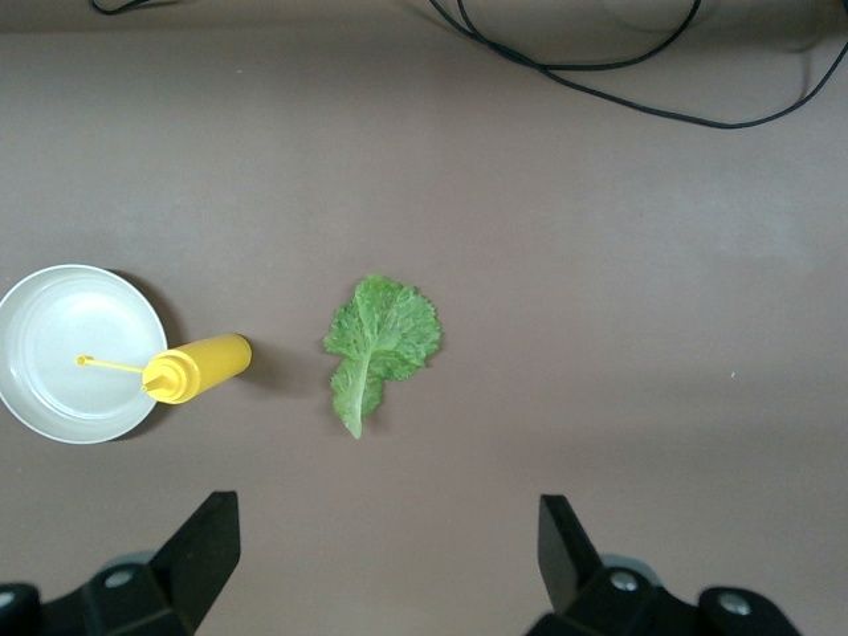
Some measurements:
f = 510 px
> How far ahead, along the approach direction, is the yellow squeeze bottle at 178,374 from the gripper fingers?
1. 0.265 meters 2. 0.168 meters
1
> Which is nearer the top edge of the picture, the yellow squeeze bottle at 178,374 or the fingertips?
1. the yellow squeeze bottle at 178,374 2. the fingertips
1
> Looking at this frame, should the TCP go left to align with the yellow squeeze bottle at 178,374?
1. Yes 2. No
1
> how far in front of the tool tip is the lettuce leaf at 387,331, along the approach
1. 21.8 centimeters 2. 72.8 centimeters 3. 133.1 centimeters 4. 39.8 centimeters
4
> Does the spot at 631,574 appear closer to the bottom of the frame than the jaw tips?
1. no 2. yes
2
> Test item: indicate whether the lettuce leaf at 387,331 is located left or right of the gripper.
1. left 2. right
1
